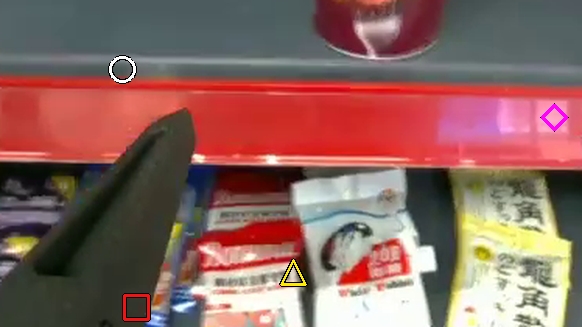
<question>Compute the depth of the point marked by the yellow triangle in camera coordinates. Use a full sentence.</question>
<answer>The distance between the camera and the point marked by the yellow triangle comes out to 590mm.</answer>
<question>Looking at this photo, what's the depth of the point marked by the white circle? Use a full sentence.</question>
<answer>The depth of the point marked by the white circle is 247mm.</answer>
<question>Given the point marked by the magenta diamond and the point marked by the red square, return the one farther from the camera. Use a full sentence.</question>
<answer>When the point marked by the magenta diamond and the point marked by the red square are compared by camera distance, the farther is the point marked by the magenta diamond.</answer>
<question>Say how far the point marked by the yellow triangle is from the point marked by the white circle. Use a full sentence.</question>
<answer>The Euclidean distance from the point marked by the yellow triangle to the point marked by the white circle measures 390mm.</answer>
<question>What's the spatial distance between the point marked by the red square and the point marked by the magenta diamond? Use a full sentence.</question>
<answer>The point marked by the red square and the point marked by the magenta diamond are 205mm apart.</answer>
